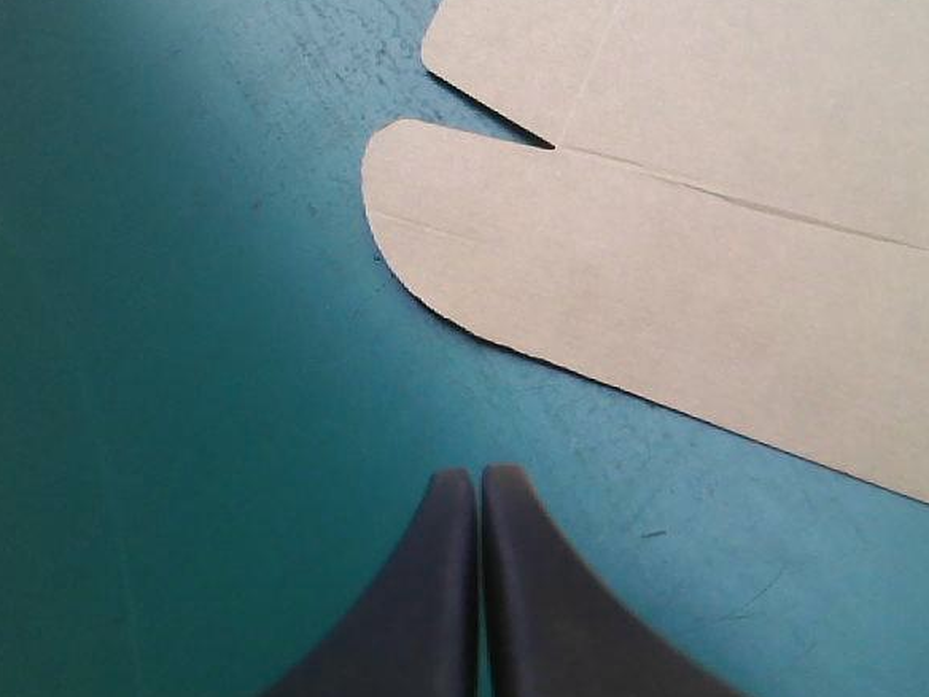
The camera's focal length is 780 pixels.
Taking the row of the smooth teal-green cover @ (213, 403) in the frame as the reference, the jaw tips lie below it.
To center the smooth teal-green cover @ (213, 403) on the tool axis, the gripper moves 12.2 cm to the left and 10.1 cm down.
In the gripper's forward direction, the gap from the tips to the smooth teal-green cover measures 24.2 cm.
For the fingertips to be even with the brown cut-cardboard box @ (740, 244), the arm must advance 23.0 cm.
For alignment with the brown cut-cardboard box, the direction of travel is right.
